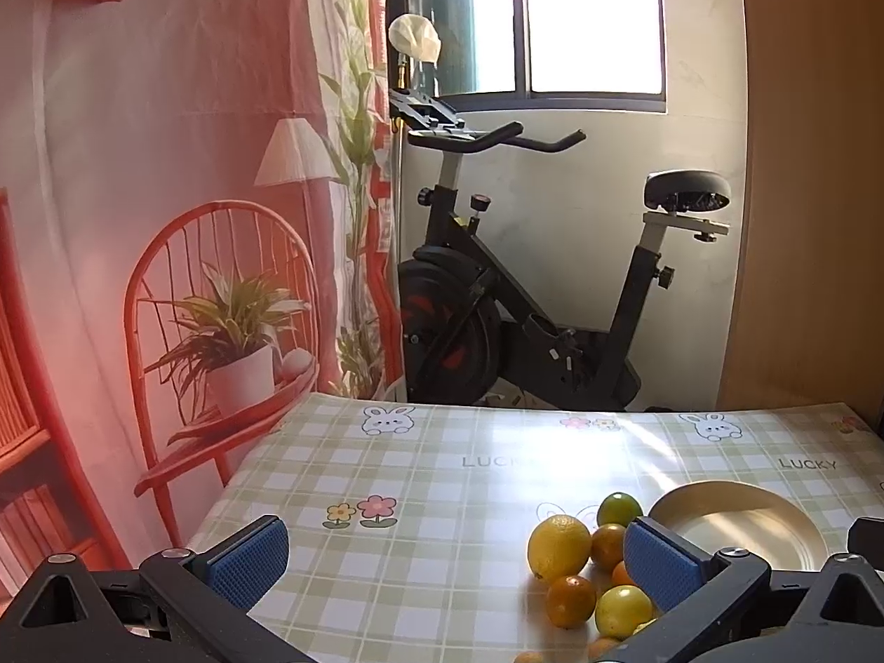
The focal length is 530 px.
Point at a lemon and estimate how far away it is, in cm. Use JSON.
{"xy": [560, 539], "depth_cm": 41.7}
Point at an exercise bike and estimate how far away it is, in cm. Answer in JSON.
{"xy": [454, 289], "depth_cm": 141.3}
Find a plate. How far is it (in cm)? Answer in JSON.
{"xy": [711, 513], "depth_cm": 49.3}
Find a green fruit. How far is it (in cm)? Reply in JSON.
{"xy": [618, 507], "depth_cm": 46.4}
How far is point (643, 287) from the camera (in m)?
1.140
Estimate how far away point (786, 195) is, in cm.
63.8
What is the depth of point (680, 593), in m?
0.104
